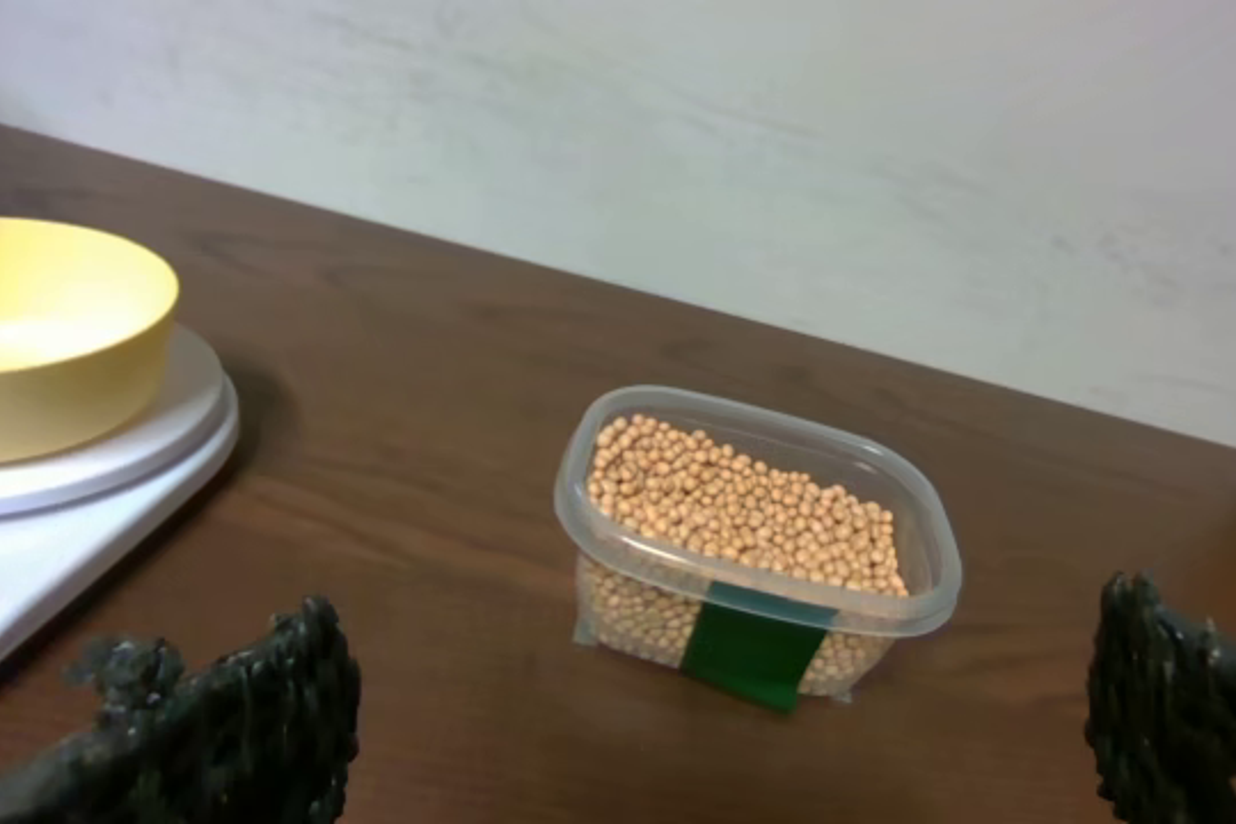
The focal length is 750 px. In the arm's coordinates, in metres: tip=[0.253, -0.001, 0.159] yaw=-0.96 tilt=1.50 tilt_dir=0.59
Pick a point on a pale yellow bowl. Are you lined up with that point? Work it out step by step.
Pale yellow bowl: at (81, 289)
Where the gripper would land if it went straight down: below the image
Gap right in the image ~ -0.246 m
Gap up in the image ~ 0.221 m
Image right, in the arm's axes = (cos(yaw), sin(yaw)) = (cos(-0.96), sin(-0.96)) = (0.574, -0.819)
Image up, in the arm's axes = (-sin(yaw), cos(yaw)) = (0.819, 0.574)
Move = gap right * image right + gap up * image up = -0.246 * (0.574, -0.819) + 0.221 * (0.819, 0.574) = (0.040, 0.328) m
New position = tip + move = (0.253, -0.001) + (0.040, 0.328) = (0.293, 0.327) m
Length of the move = sqrt(0.040**2 + 0.328**2) = 0.330 m
Lined up (within 0.02 m)? 0.330 >= 0.02, so no
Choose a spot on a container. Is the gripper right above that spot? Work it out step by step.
Container: at (651, 584)
Where the gripper would land if it went straight down: below the image
Gap right in the image ~ 0.004 m
Gap up in the image ~ 0.128 m
Image right, in the arm's axes = (cos(yaw), sin(yaw)) = (cos(-0.96), sin(-0.96)) = (0.574, -0.819)
Image up, in the arm's axes = (-sin(yaw), cos(yaw)) = (0.819, 0.574)
Move = gap right * image right + gap up * image up = 0.004 * (0.574, -0.819) + 0.128 * (0.819, 0.574) = (0.107, 0.070) m
New position = tip + move = (0.253, -0.001) + (0.107, 0.070) = (0.360, 0.069) m
Length of the move = sqrt(0.107**2 + 0.070**2) = 0.128 m
Lined up (within 0.02 m)? 0.128 >= 0.02, so no
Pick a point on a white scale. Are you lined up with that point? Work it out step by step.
White scale: at (76, 504)
Where the gripper would land if it went straight down: below the image
Gap right in the image ~ -0.202 m
Gap up in the image ~ 0.147 m
Image right, in the arm's axes = (cos(yaw), sin(yaw)) = (cos(-0.96), sin(-0.96)) = (0.574, -0.819)
Image up, in the arm's axes = (-sin(yaw), cos(yaw)) = (0.819, 0.574)
Move = gap right * image right + gap up * image up = -0.202 * (0.574, -0.819) + 0.147 * (0.819, 0.574) = (0.004, 0.250) m
New position = tip + move = (0.253, -0.001) + (0.004, 0.250) = (0.257, 0.249) m
Length of the move = sqrt(0.004**2 + 0.250**2) = 0.250 m
Lined up (within 0.02 m)? 0.250 >= 0.02, so no
